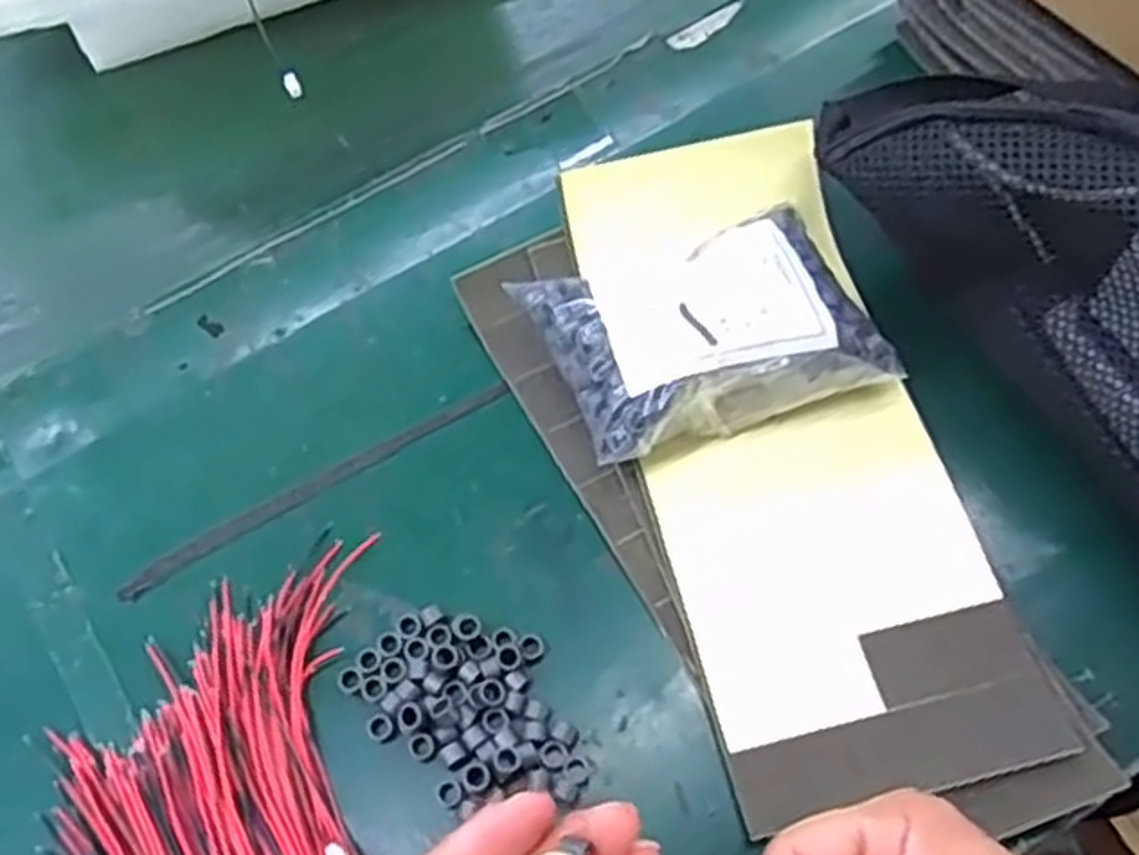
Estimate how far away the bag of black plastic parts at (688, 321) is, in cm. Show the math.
Edge pixels: (509, 286), (900, 377)
Real size ≈ 17.2 cm
Apparent size = sqrt((900 - 509)^2 + (377 - 286)^2) = 401 px
Focal length ≈ 1060 px
Distance from the camera = focal length * real size / apparent size = 1060 * 17.2 / 401 = 45.5 cm
